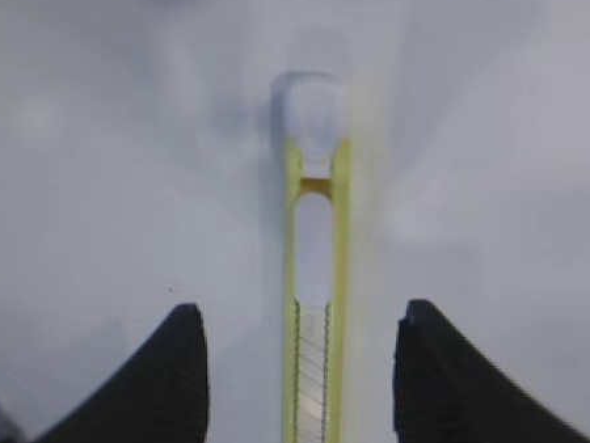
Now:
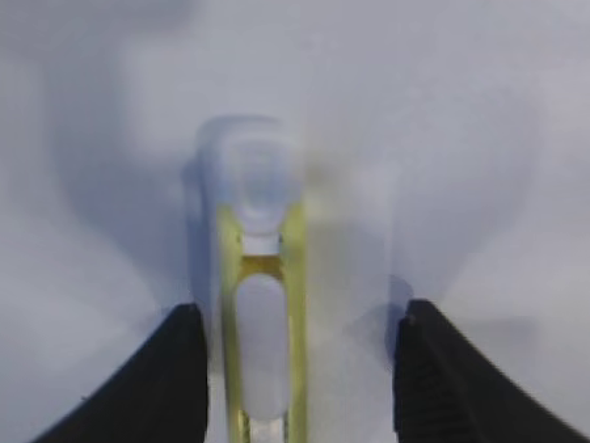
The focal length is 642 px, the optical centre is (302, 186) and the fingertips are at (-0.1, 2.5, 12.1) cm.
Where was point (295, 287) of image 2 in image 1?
[341, 211]
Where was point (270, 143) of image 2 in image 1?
[328, 90]
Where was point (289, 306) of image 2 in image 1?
[335, 222]
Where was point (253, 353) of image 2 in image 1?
[305, 254]
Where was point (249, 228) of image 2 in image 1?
[308, 156]
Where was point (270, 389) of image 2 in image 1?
[317, 284]
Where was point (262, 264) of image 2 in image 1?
[317, 185]
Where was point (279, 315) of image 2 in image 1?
[328, 225]
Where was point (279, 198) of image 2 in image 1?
[333, 132]
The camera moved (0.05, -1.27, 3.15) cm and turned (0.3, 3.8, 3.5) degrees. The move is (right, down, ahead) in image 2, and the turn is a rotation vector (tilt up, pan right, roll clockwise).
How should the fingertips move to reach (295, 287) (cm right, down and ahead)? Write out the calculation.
Match in image 1: (341, 211)
Lens distortion: small
Corrected for the turn = (341, 211) rotated by (-0.3, -3.8, -3.5) degrees = (300, 213)
Shift in y = 213 - 287 = -74 px
Pixels from centre = 213 - 186 = 27 px
Depth = (focal length * move down - pixels from centre * move ahead) / shift = (642 * (-1.27) - 27 * 3.15) / (-74) = (-815.34 - 85.05) / (-74) = -900.39 / (-74) = 12.2 cm
Right of the camera = (x - centre x) * depth / focal length = (295 - 302) * 12.2 / 642 = -0.1 cm
Down from the camera = (y - centre y) * depth / focal length = (287 - 186) * 12.2 / 642 = 1.9 cm
From the fingertips = (right, down, depth) - fingertips = (-0.1, 1.9, 12.2) - (-0.1, 2.5, 12.1) = (0.0, -0.6, 0.1) cm
Between the fingers? yes
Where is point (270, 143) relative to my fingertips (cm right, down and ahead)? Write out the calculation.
Match in image 1: (328, 90)
Lens distortion: small
Corrected for the turn = (328, 90) rotated by (-0.3, -3.8, -3.5) degrees = (280, 93)
Shift in y = 93 - 143 = -50 px
Pixels from centre = 93 - 186 = -93 px
Depth = (focal length * move down - pixels from centre * move ahead) / shift = (642 * (-1.27) - (-93) * 3.15) / (-50) = (-815.34 - (-292.95)) / (-50) = -522.39 / (-50) = 10.4 cm
Right of the camera = (x - centre x) * depth / focal length = (270 - 302) * 10.4 / 642 = -0.5 cm
Down from the camera = (y - centre y) * depth / focal length = (143 - 186) * 10.4 / 642 = -0.7 cm
From the fingertips = (right, down, depth) - fingertips = (-0.5, -0.7, 10.4) - (-0.1, 2.5, 12.1) = (-0.4, -3.2, -1.7) cm
Between the fingers? no
